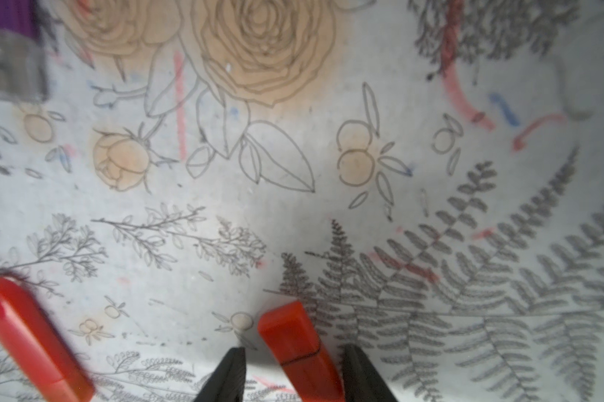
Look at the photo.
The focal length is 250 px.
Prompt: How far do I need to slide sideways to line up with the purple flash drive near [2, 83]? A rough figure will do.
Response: Just about 8cm to the left.

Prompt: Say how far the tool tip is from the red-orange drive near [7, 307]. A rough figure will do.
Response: About 11cm from the red-orange drive near [7, 307].

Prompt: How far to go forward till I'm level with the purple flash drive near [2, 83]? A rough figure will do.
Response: Still 1cm.

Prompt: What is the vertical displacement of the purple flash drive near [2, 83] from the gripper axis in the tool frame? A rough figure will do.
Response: A correction of 9cm up.

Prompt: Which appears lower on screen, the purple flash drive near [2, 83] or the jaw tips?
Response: The jaw tips are lower in the camera image.

